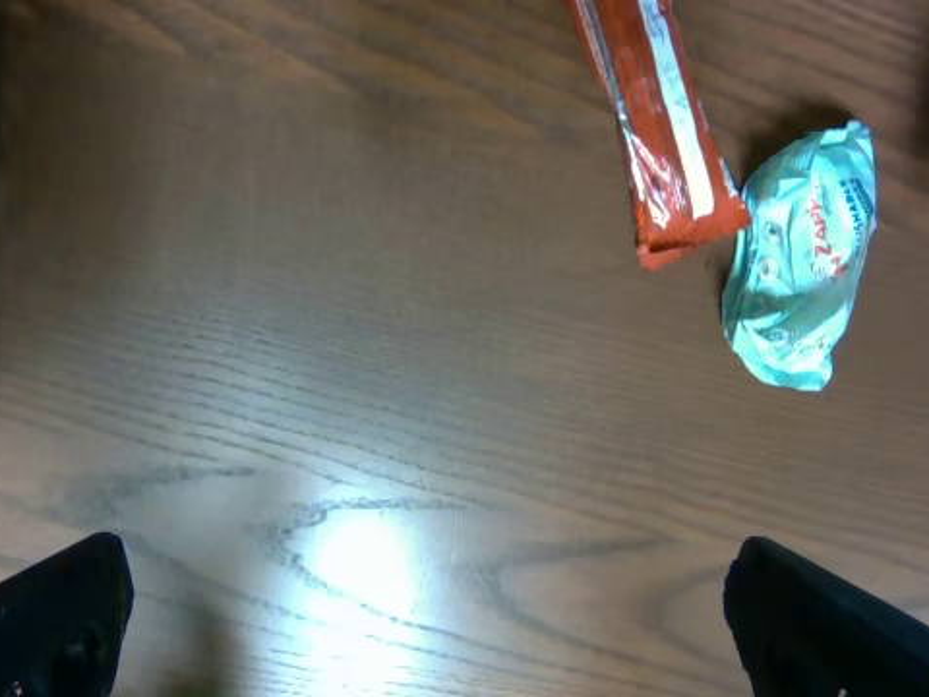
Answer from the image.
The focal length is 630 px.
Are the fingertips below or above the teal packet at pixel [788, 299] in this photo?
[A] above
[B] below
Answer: B
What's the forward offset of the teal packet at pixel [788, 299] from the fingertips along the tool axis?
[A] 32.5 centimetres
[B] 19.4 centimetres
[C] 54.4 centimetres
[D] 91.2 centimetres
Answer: B
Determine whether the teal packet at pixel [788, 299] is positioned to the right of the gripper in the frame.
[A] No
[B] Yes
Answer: B
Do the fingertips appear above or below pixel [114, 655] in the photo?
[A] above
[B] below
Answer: A
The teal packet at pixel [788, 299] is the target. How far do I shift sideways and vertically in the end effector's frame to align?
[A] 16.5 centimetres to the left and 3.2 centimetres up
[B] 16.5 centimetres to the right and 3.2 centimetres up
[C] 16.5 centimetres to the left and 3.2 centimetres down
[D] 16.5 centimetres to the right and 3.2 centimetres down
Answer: D
